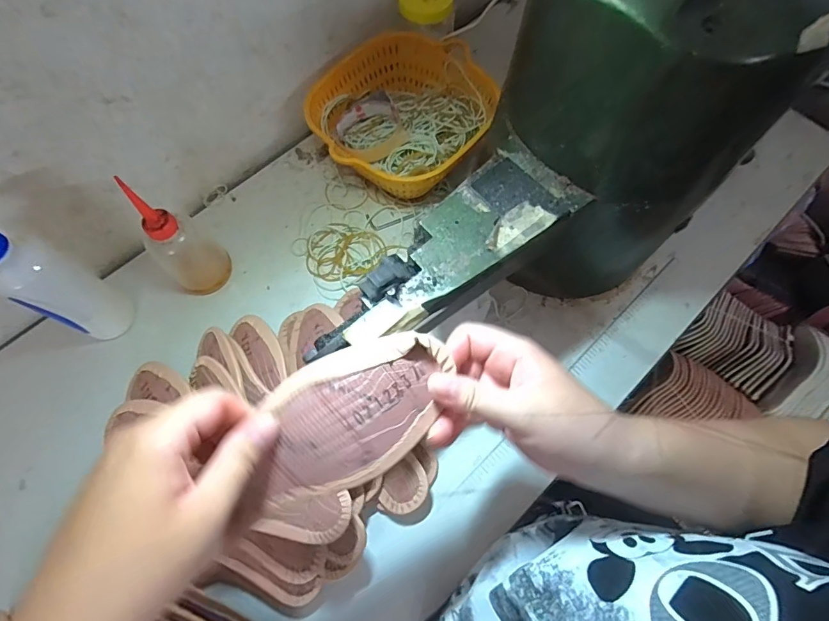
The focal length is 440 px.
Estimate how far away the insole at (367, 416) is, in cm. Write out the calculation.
Endpoints: (260, 408), (445, 353)
True size ≈ 12.1 cm
Apparent size = sqrt((445 - 260)^2 + (408 - 353)^2) = 193 px
Distance = focal length * true size / apparent size = 440 * 12.1 / 193 = 27.6 cm
